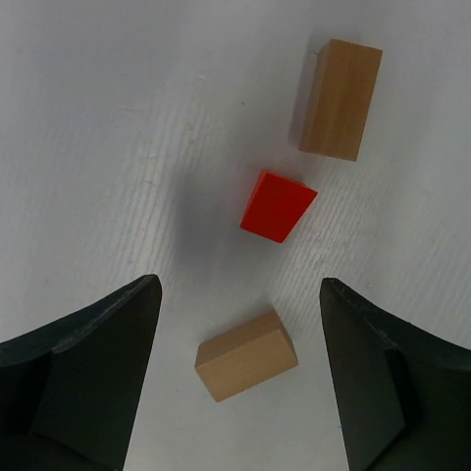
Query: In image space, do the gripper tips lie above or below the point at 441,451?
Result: Above.
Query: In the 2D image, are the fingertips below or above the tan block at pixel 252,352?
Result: Above.
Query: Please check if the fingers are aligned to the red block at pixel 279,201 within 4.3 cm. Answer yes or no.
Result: Yes.
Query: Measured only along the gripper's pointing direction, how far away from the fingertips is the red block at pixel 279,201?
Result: Around 5.1 cm.
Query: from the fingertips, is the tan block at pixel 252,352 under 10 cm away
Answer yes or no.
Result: Yes.
